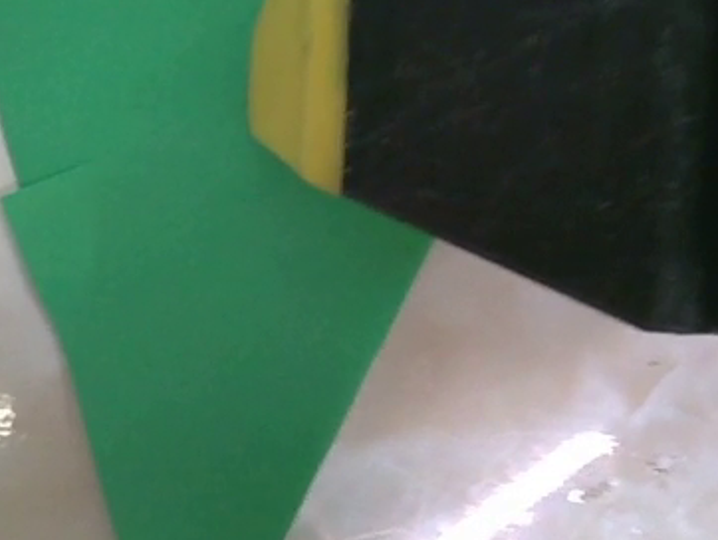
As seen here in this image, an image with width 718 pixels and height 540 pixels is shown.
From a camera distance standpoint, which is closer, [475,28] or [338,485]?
[475,28]

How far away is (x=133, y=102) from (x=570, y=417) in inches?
3.92

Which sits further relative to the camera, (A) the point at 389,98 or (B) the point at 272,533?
(B) the point at 272,533

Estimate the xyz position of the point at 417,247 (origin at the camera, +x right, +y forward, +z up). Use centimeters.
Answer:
(1.1, 14.6, 0.4)

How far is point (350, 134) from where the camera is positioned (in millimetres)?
69

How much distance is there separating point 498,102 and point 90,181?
85mm

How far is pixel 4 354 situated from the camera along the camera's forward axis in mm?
120

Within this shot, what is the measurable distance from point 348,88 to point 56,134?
0.076m

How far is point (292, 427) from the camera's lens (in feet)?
0.441

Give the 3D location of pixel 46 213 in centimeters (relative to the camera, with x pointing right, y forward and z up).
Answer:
(-5.1, 12.5, 0.9)

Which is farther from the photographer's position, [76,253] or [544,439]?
[544,439]

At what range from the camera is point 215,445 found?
13.0cm

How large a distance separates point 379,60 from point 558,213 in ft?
0.065

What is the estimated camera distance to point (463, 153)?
0.210ft

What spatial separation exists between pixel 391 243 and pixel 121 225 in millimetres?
48

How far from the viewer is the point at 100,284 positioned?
12.7 centimetres

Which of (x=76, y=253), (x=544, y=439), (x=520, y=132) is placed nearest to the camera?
(x=520, y=132)

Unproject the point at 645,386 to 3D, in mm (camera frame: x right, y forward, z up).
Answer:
(58, 159, -24)

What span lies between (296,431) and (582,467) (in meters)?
0.058

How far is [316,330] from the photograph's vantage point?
13.8 cm

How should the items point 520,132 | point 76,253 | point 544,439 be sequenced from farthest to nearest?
point 544,439
point 76,253
point 520,132

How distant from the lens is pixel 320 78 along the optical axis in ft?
0.232

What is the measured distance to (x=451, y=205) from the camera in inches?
2.55
